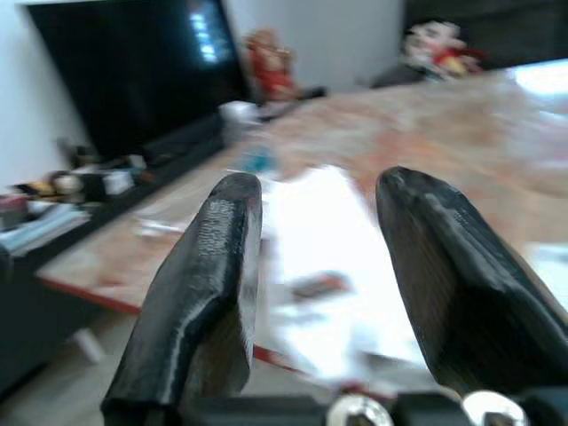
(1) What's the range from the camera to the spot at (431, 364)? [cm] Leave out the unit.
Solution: 7.2
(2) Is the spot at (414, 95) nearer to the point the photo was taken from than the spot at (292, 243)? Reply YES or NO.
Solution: NO
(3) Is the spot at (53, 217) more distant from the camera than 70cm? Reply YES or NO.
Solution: YES
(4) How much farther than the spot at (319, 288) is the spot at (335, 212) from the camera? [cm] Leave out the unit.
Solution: 11.8
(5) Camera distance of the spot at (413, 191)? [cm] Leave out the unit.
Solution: 7.6
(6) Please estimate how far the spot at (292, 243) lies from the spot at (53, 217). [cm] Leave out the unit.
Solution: 97.3
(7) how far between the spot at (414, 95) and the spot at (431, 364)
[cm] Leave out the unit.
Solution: 89.4
